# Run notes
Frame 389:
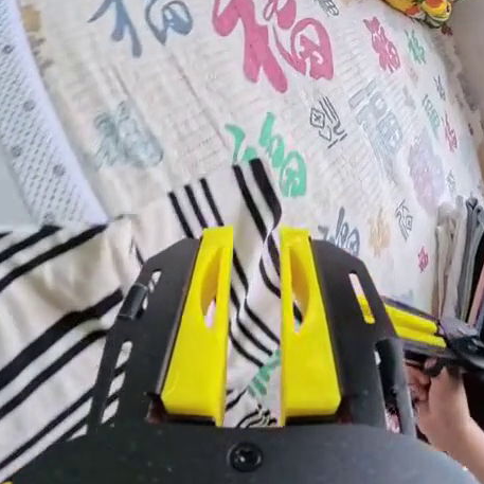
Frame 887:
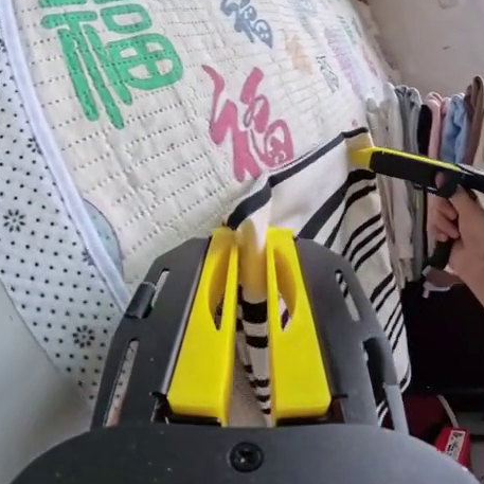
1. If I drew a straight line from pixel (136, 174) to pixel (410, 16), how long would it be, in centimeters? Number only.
132.8
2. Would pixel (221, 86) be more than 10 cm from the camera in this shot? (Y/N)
Y
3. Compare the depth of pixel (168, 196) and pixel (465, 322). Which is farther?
pixel (465, 322)
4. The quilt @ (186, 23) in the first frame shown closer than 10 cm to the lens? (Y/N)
N
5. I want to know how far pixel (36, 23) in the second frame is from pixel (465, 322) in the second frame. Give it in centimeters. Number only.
110.9
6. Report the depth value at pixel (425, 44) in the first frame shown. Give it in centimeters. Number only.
64.0
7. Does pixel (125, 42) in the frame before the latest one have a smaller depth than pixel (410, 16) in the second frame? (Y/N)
Y
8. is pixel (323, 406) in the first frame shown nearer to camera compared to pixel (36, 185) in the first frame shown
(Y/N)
Y
